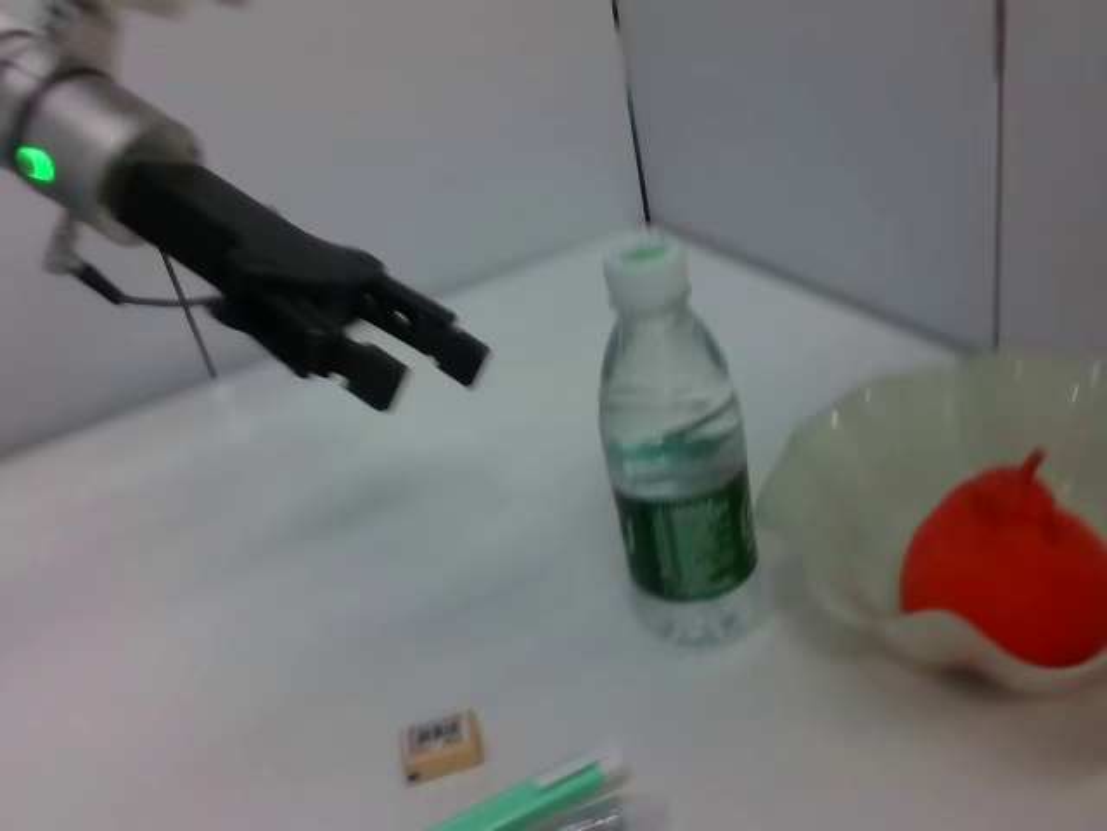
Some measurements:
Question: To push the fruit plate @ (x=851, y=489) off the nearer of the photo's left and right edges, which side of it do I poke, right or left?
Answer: Left

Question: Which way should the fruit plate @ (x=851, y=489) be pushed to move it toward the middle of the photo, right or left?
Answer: Left

